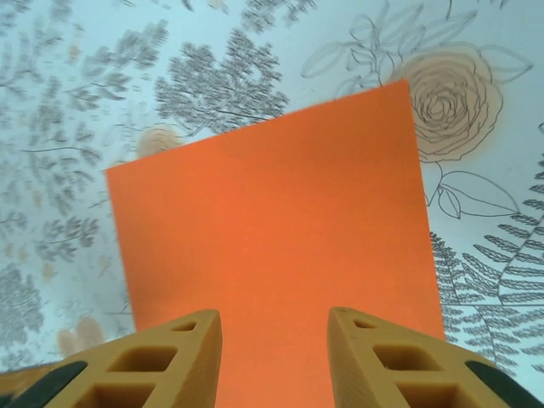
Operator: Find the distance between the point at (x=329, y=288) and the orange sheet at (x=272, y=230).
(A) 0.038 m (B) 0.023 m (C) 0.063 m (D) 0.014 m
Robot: (A)
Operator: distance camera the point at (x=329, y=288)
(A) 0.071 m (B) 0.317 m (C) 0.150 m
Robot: (C)
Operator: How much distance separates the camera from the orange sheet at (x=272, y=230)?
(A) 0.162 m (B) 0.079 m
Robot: (A)
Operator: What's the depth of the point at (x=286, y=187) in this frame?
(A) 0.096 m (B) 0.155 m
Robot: (B)
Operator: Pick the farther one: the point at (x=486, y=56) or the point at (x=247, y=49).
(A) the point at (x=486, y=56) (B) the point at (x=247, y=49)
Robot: (B)
